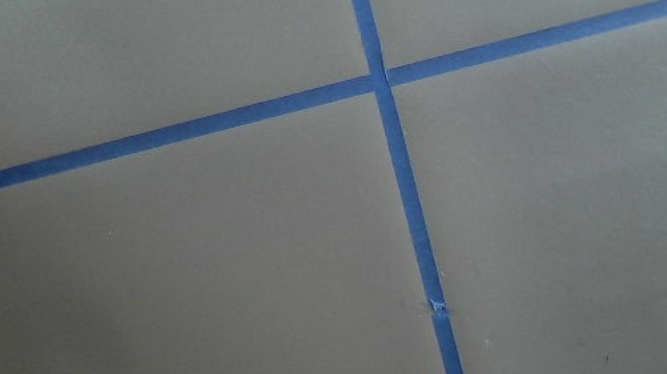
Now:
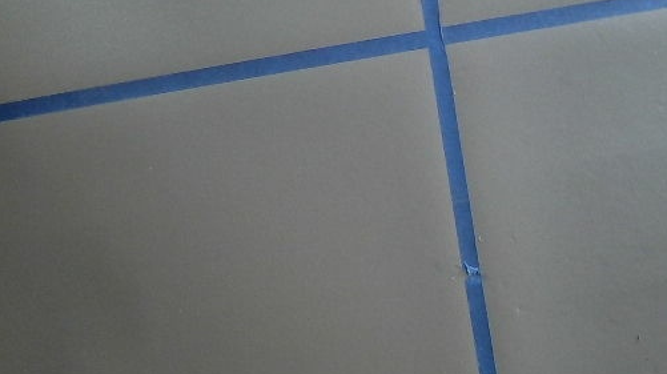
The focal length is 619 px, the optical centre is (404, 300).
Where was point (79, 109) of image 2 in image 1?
[35, 181]
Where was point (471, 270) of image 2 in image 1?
[437, 306]
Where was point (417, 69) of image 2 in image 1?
[365, 113]
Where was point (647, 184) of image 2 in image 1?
[602, 206]
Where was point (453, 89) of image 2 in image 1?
[403, 130]
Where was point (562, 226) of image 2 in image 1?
[522, 255]
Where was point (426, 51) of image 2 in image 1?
[373, 94]
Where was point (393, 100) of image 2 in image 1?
[345, 145]
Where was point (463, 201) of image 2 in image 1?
[423, 238]
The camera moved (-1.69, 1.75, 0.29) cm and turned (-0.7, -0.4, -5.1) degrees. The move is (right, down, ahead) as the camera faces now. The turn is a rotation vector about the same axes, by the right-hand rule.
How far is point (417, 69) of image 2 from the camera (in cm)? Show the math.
Same point in image 1: (365, 113)
Lens distortion: small
With the camera's turn undone = (365, 113) rotated by (0.7, 0.4, 5.1) degrees = (386, 102)
Disparity in y = 102 - 69 = 33 px
Pixels from centre = 102 - 300 = -198 px
Depth = (focal length * move down - pixels from centre * move ahead) / disparity = (619 * 1.75 - (-198) * 0.29) / 33 = (1083.25 - (-57.42)) / 33 = 1140.67 / 33 = 34.6 cm
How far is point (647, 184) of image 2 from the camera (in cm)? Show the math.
Same point in image 1: (602, 206)
Lens distortion: small
With the camera's turn undone = (602, 206) rotated by (0.7, 0.4, 5.1) degrees = (615, 216)
Disparity in x = 615 - 647 = -32 px
Pixels from centre = 615 - 404 = 211 px
Depth = (focal length * move right - pixels from centre * move ahead) / disparity = (619 * (-1.69) - 211 * 0.29) / (-32) = (-1046.11 - 61.19) / (-32) = -1107.3 / (-32) = 34.6 cm
